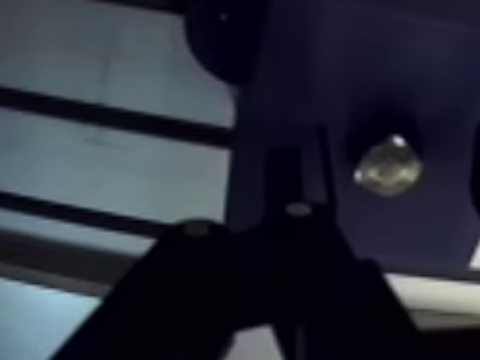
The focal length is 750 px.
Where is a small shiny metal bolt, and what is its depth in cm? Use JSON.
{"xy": [388, 173], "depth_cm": 18.2}
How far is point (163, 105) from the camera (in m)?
0.268
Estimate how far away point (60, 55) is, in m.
0.260
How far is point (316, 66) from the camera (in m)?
0.179
